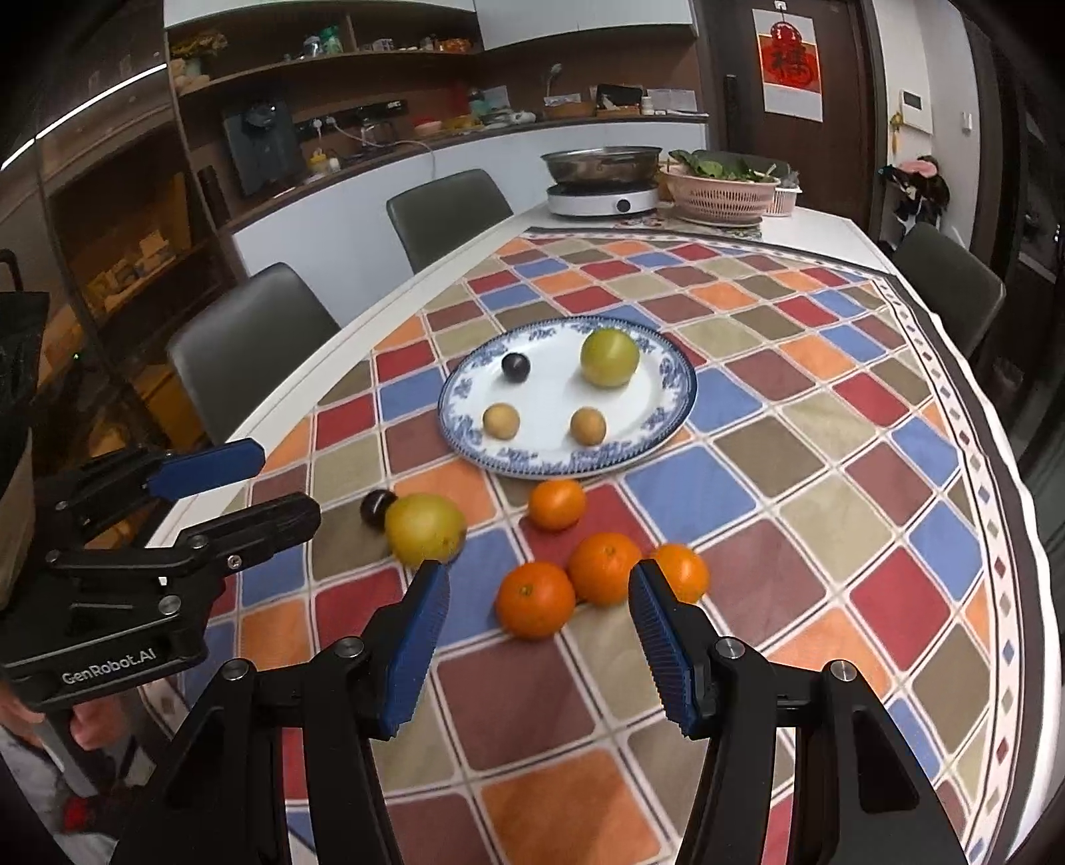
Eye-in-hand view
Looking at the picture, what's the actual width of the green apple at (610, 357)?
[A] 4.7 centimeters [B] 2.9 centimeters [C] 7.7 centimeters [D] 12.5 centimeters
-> [A] 4.7 centimeters
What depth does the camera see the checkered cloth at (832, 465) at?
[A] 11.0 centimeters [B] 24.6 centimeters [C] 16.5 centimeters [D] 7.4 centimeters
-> [B] 24.6 centimeters
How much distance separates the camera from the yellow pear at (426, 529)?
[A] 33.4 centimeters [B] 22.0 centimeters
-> [B] 22.0 centimeters
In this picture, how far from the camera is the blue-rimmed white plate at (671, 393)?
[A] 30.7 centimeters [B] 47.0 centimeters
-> [A] 30.7 centimeters
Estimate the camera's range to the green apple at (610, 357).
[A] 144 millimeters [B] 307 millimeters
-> [B] 307 millimeters
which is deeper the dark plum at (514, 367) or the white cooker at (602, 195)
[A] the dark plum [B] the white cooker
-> [B] the white cooker
